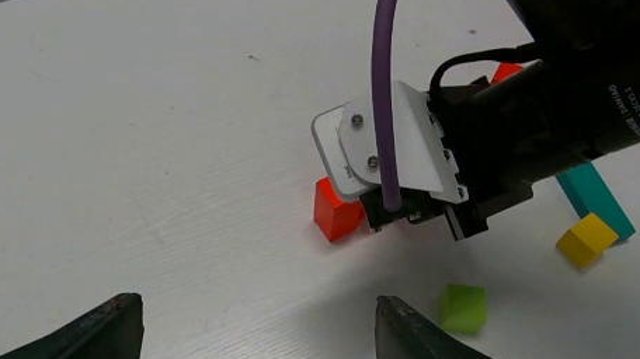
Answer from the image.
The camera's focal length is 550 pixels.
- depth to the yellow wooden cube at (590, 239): 389 mm
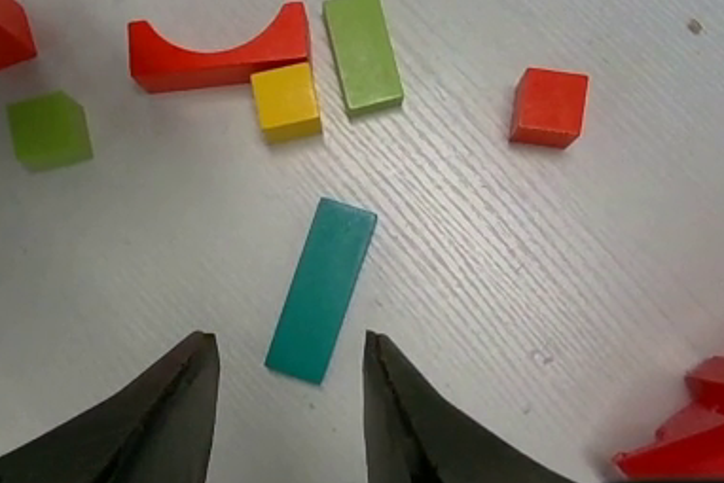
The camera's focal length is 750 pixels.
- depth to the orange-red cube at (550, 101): 297 mm
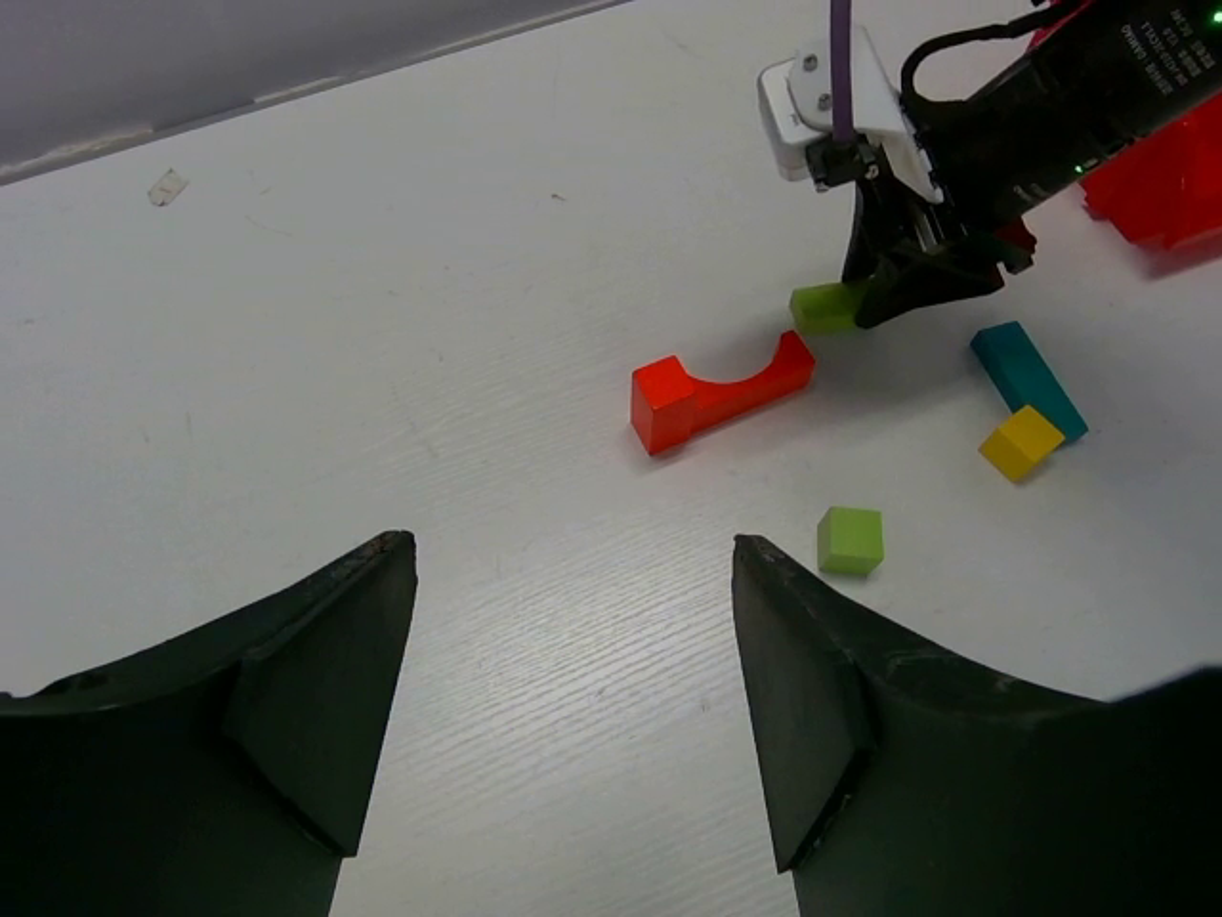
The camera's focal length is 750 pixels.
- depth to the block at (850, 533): 360 mm
